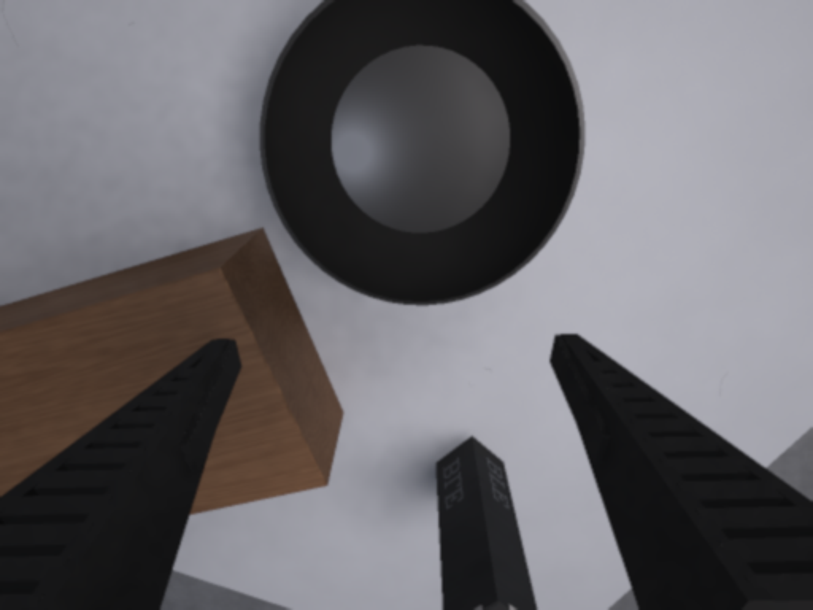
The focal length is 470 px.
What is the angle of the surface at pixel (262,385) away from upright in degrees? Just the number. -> 90
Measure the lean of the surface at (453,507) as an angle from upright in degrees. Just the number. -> 0
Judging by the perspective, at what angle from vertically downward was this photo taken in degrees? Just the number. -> 25
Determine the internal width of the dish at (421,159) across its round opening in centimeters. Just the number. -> 11.2
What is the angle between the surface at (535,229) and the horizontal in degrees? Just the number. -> 74
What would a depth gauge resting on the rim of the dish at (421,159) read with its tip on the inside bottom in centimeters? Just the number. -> 3.8
